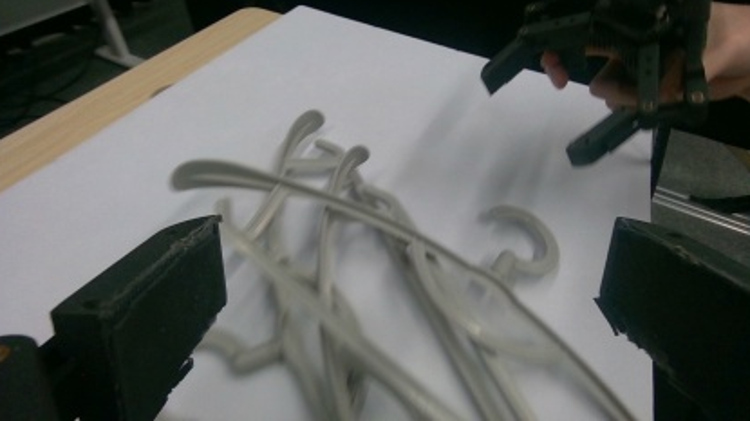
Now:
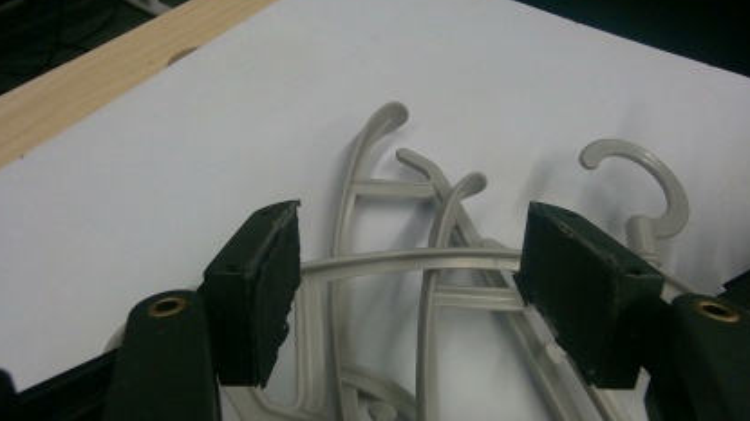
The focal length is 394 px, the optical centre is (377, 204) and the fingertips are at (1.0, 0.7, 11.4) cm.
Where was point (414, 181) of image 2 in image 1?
[326, 158]
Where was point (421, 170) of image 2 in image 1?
[331, 151]
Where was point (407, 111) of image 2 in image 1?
[323, 115]
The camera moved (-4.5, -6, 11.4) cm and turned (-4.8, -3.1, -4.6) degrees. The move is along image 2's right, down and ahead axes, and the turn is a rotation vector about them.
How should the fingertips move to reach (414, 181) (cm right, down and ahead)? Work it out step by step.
In image 1: (326, 158)
Lens distortion: small
Corrected for the turn = (326, 158) rotated by (4.8, 3.1, 4.6) degrees = (352, 121)
Parallax in x = 352 − 414 = -62 px
Pixels from centre = 352 − 377 = -25 px
Depth = (focal length × move right − pixels from centre × move ahead) ÷ parallax = (394 × (-4.5) − (-25) × 11.4) ÷ (-62) = (-1773 − (-285)) ÷ (-62) = -1488 ÷ (-62) = 24.0 cm
Right of the camera = (x − centre x) × depth ÷ focal length = (414 − 377) × 24.0 ÷ 394 = 2.3 cm
Down from the camera = (y − centre y) × depth ÷ focal length = (181 − 204) × 24.0 ÷ 394 = -1.4 cm
From the fingertips = (right, down, depth) − fingertips = (2.3, -1.4, 24.0) − (1.0, 0.7, 11.4) = (1.3, -2.1, 12.6) cm
Between the fingers? no
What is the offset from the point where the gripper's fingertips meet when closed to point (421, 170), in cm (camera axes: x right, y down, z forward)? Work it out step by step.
In image 1: (331, 151)
Lens distortion: small
Corrected for the turn = (331, 151) rotated by (4.8, 3.1, 4.6) degrees = (358, 115)
Parallax in x = 358 − 421 = -63 px
Pixels from centre = 358 − 377 = -19 px
Depth = (focal length × move right − pixels from centre × move ahead) ÷ parallax = (394 × (-4.5) − (-19) × 11.4) ÷ (-63) = (-1773 − (-216.6)) ÷ (-63) = -1556.4 ÷ (-63) = 24.7 cm
Right of the camera = (x − centre x) × depth ÷ focal length = (421 − 377) × 24.7 ÷ 394 = 2.8 cm
Down from the camera = (y − centre y) × depth ÷ focal length = (170 − 204) × 24.7 ÷ 394 = -2.1 cm
From the fingertips = (right, down, depth) − fingertips = (2.8, -2.1, 24.7) − (1.0, 0.7, 11.4) = (1.8, -2.8, 13.3) cm
Between the fingers? no
